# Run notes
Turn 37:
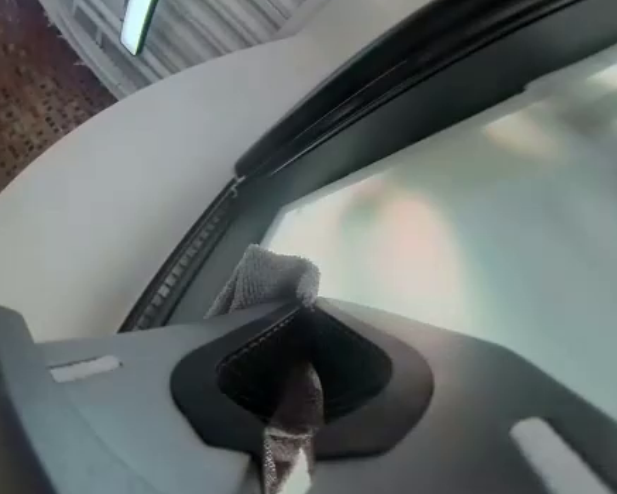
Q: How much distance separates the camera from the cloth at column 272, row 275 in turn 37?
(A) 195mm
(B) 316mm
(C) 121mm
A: (C)
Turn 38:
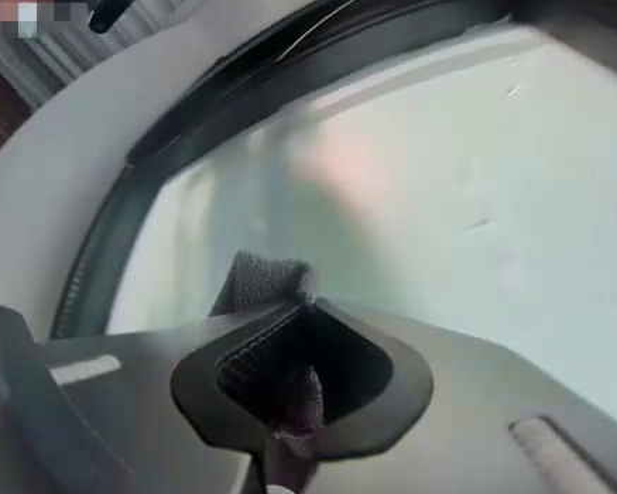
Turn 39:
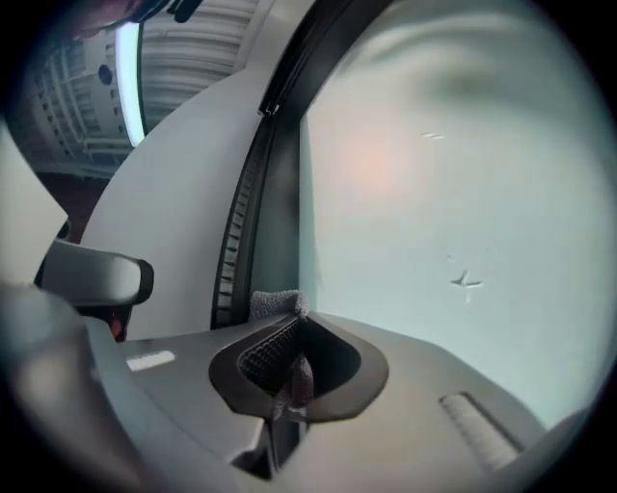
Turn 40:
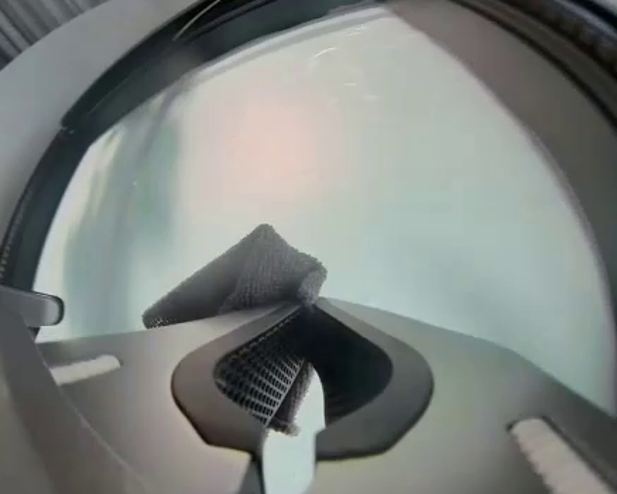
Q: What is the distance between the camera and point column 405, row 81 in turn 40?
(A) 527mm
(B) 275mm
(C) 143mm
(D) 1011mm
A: (C)
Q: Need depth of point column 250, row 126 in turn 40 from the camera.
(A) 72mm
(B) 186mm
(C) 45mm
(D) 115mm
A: (B)
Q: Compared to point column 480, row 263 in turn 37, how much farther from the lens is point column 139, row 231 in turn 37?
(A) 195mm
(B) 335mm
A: (A)
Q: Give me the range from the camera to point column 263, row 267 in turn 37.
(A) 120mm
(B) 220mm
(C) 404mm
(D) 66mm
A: (A)
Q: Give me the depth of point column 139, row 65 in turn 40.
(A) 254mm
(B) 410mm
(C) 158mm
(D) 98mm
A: (A)
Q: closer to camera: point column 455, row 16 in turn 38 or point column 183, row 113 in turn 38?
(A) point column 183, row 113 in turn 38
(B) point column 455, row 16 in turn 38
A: (B)
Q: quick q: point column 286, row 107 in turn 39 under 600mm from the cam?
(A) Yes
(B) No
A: (A)
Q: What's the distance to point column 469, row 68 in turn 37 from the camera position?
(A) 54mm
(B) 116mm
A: (B)
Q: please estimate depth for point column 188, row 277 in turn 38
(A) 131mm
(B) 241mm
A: (B)
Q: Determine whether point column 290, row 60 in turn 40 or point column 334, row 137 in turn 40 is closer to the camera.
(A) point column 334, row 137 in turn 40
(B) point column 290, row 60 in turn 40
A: (A)
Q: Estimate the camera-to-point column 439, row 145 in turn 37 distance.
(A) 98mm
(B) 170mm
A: (B)
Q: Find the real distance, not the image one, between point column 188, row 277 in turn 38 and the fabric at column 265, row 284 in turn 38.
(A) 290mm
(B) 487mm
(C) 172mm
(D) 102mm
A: (C)
